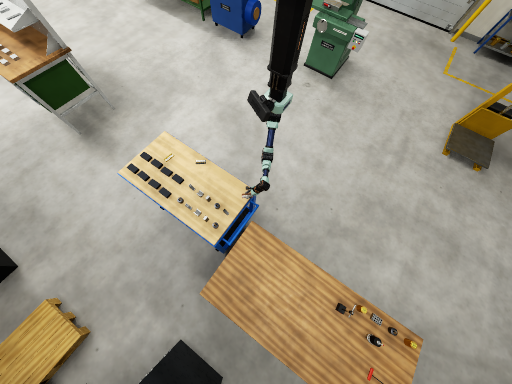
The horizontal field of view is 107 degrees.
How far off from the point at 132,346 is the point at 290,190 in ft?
8.808

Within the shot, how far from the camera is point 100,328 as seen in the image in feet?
7.078

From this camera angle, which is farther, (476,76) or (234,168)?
(476,76)

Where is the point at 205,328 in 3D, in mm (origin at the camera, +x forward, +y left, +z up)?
(2204, 582, -1574)

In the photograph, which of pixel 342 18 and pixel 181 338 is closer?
pixel 181 338

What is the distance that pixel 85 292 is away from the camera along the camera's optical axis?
228.3 cm

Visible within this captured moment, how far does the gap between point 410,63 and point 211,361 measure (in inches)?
254.28

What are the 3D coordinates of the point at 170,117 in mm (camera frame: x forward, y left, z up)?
(3336, 1492, 1300)

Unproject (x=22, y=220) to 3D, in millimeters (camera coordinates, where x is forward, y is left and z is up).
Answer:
(2562, 3129, -382)

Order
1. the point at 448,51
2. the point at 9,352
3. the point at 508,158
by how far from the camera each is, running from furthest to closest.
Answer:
the point at 448,51 > the point at 508,158 > the point at 9,352

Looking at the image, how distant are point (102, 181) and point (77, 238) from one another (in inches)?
32.76

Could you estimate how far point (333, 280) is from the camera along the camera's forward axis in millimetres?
1603

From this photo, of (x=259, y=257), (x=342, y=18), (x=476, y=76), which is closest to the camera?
(x=259, y=257)

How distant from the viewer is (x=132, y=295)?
229.4cm

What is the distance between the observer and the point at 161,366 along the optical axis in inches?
62.68

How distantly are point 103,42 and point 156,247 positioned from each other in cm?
453.9

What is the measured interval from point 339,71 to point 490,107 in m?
2.528

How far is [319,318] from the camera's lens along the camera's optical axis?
4.901ft

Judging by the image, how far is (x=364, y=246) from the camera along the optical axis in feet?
8.687

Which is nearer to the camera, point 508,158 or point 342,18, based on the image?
point 342,18

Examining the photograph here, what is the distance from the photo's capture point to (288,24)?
937 mm

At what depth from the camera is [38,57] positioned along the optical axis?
7.681 feet

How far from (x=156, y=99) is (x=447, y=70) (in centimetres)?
612.5
